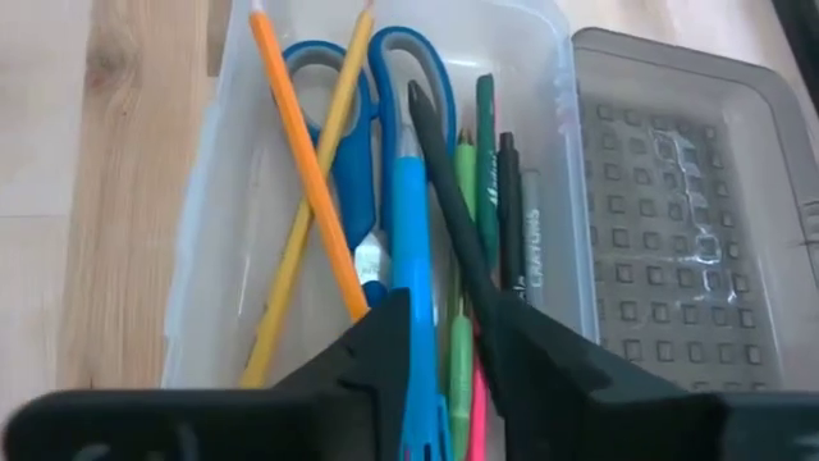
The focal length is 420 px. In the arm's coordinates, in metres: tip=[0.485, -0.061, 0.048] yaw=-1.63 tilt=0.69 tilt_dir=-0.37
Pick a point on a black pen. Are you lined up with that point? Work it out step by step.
Black pen: pixel (447, 192)
Spot straight below the gripper: (420, 315)
Error right in the image ≈ 0.011 m
Error up in the image ≈ 0.046 m
Image right, in the arm's axes = (cos(yaw), sin(yaw)) = (cos(-1.63), sin(-1.63)) = (-0.059, -0.998)
Image up, in the arm's axes = (-sin(yaw), cos(yaw)) = (0.998, -0.059)
Move = error right × image right + error up × image up = 0.011 × (-0.059, -0.998) + 0.046 × (0.998, -0.059) = (0.045, -0.014) m
Target = tip + move = (0.485, -0.061) + (0.045, -0.014) = (0.530, -0.075) m
Distance to move = √(0.045² + (-0.014)²) = 0.047 m
Lined up (within 0.02 m)? 0.047 ≥ 0.02, so no
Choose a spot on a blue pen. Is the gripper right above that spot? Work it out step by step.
Blue pen: pixel (410, 243)
Spot straight below the gripper: (420, 315)
Error right in the image ≈ -0.003 m
Error up in the image ≈ 0.025 m
Image right, in the arm's axes = (cos(yaw), sin(yaw)) = (cos(-1.63), sin(-1.63)) = (-0.059, -0.998)
Image up, in the arm's axes = (-sin(yaw), cos(yaw)) = (0.998, -0.059)
Move = error right × image right + error up × image up = -0.003 × (-0.059, -0.998) + 0.025 × (0.998, -0.059) = (0.025, 0.002) m
Target = tip + move = (0.485, -0.061) + (0.025, 0.002) = (0.510, -0.059) m
Distance to move = √(0.025² + 0.002²) = 0.025 m
Lined up (within 0.02 m)? 0.025 ≥ 0.02, so no
